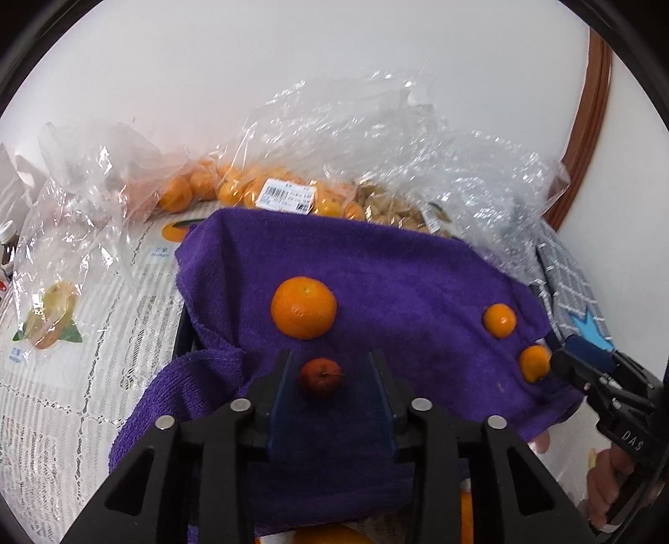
Q1. If the robot picked up the orange at pixel column 303, row 304, would it need to carry it left or right to reach the purple towel at pixel column 414, row 295?
A1. right

Q2. Is the orange at pixel column 303, row 304 too wide for gripper fingers that max out at 1 inch? Reply YES or NO.
A2. YES

Q3. If a person carried the small red fruit at pixel column 321, row 375 to the purple towel at pixel column 414, row 295, would they be moving it farther from the camera or closer to the camera?
A3. farther

Q4. If someone dragged the orange at pixel column 303, row 304 to the purple towel at pixel column 414, row 295, would that drag bring the object closer to the camera or farther from it?
A4. farther

